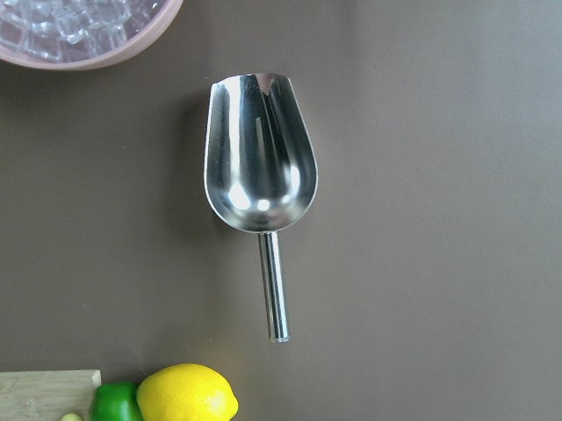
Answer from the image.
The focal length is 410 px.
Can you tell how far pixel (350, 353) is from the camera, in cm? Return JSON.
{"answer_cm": 41.2}
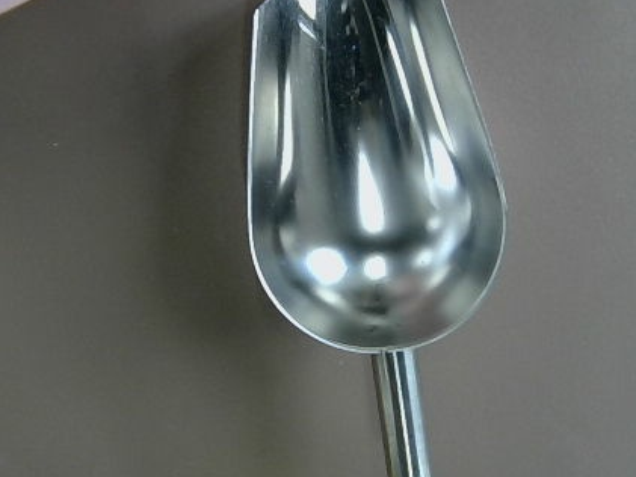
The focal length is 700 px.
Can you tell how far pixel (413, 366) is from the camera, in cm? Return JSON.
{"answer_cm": 28.0}
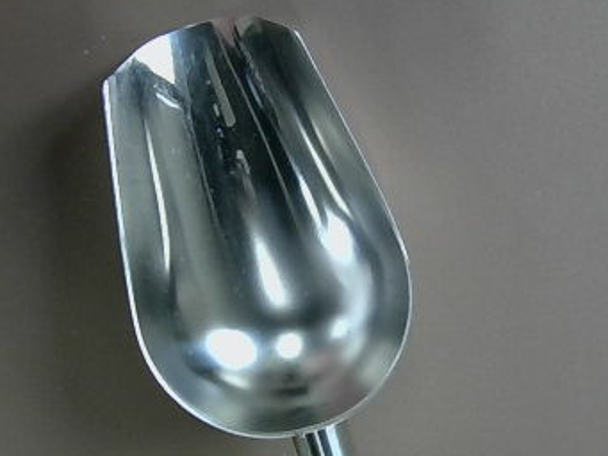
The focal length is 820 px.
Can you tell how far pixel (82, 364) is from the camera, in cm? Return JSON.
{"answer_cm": 32.9}
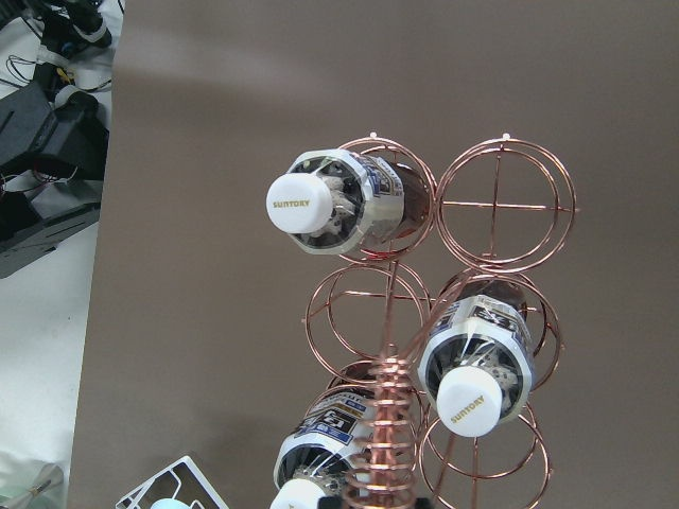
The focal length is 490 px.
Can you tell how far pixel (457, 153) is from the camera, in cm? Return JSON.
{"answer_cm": 58.7}
